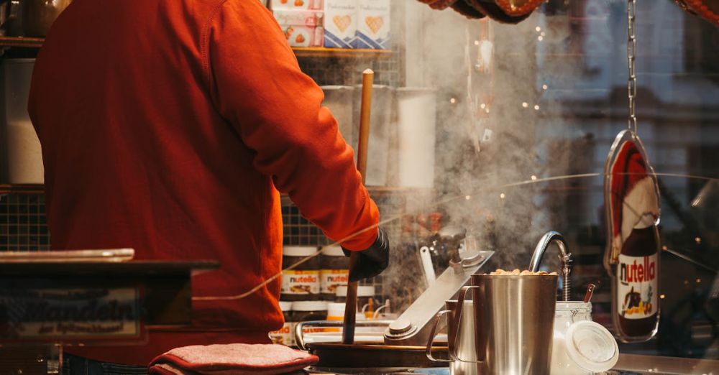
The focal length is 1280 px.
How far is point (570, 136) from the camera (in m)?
3.476
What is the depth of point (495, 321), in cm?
192.8
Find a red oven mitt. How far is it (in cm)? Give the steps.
Location: (231, 359)
Opposite edges: (149, 363), (318, 358)
Span in pixels = sqrt((318 - 149)^2 + (363 - 358)^2) = 169 px
Physical span ≈ 22.7 cm
Distance = focal length * physical span / span in pixels = 1280 * 22.7 / 169 = 171.9 cm
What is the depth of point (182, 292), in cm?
146.1
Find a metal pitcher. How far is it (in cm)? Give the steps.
Location: (510, 323)
Opposite edges: (494, 372), (524, 276)
Span in pixels = sqrt((524 - 494)^2 + (372 - 276)^2) = 101 px
Physical span ≈ 15.2 cm
Distance = focal length * physical span / span in pixels = 1280 * 15.2 / 101 = 192.6 cm
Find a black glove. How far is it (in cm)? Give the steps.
Location: (371, 258)
Opposite edges: (350, 281), (388, 240)
Span in pixels = sqrt((388 - 350)^2 + (281 - 240)^2) = 56 px
Physical span ≈ 9.9 cm
Distance = focal length * physical span / span in pixels = 1280 * 9.9 / 56 = 226.3 cm
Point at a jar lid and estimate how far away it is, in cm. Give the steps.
Location: (591, 346)
Opposite edges: (569, 327), (614, 364)
Span in pixels = sqrt((614 - 569)^2 + (364 - 327)^2) = 58 px
Physical span ≈ 8.9 cm
Distance = focal length * physical span / span in pixels = 1280 * 8.9 / 58 = 196.4 cm
